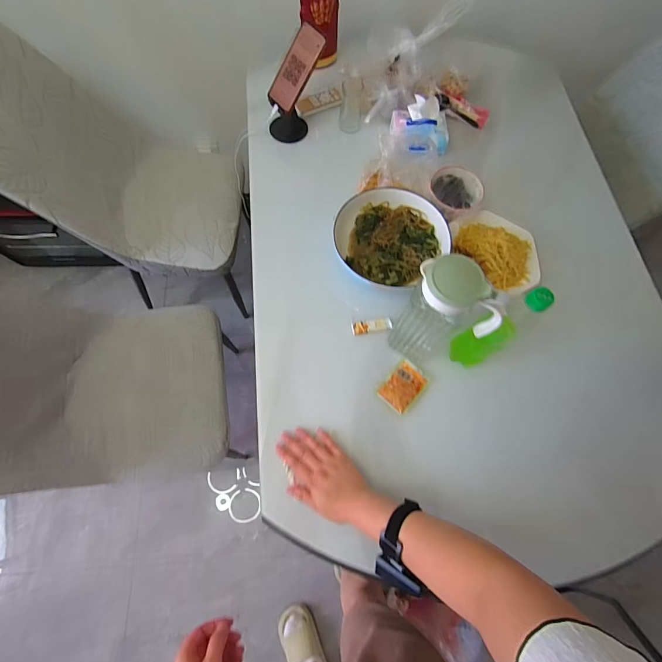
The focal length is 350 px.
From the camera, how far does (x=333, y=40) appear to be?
2.950 ft

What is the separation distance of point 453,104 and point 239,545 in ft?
4.771

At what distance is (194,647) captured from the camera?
439 mm

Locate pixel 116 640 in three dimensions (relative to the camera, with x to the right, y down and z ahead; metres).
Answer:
(-0.655, 0.945, 1.080)

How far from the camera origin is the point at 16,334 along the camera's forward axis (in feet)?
2.579

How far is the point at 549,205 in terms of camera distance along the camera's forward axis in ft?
3.260

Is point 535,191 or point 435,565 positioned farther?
point 535,191

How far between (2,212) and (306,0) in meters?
1.222

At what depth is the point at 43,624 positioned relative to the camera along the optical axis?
1.067 metres

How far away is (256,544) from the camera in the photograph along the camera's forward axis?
1199 millimetres

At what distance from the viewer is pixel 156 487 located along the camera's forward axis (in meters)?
1.228

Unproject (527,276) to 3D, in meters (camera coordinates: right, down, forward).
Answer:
(0.401, -0.112, 0.722)

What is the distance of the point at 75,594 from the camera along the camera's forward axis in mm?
1102

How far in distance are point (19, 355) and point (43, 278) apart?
916mm

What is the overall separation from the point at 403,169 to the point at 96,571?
1.479 metres

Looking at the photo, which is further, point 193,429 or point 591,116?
point 591,116

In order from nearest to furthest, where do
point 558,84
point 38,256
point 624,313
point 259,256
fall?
point 259,256, point 624,313, point 558,84, point 38,256

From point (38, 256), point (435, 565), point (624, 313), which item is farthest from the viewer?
point (38, 256)

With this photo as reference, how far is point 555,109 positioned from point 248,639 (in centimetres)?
178.1

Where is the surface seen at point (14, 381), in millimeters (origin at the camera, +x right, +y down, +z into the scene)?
(-693, 111, 776)

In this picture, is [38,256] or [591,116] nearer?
[591,116]

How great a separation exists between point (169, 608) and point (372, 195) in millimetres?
1355

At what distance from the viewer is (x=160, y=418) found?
0.900m
